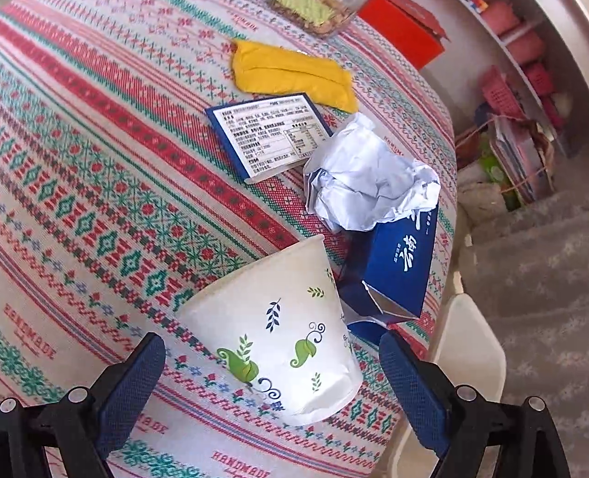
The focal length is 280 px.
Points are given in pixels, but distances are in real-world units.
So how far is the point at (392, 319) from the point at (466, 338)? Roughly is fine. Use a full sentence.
Measured in 3D, the distance from the point at (392, 319) to the point at (466, 338) is 0.24 metres.
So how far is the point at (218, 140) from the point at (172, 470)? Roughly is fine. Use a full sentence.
Measured in 3D, the distance from the point at (218, 140) to the point at (172, 470) is 0.21 metres.
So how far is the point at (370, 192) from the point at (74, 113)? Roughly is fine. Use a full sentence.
Measured in 3D, the distance from the point at (370, 192) to the point at (74, 113) is 0.20 metres.
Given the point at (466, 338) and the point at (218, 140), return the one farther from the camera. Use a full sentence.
Of the two, the point at (466, 338) and the point at (218, 140), the farther is the point at (466, 338).
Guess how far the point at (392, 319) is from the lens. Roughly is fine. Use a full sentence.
The range from the camera to the point at (392, 319) is 0.17 metres.
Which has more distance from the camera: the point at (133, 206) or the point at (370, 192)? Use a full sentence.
For the point at (370, 192) versus the point at (133, 206), the deeper object is the point at (370, 192).
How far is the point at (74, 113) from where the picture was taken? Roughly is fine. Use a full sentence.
The point at (74, 113) is at a depth of 0.13 metres.
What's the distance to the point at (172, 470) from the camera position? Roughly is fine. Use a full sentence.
Looking through the camera, the point at (172, 470) is about 0.11 metres away.
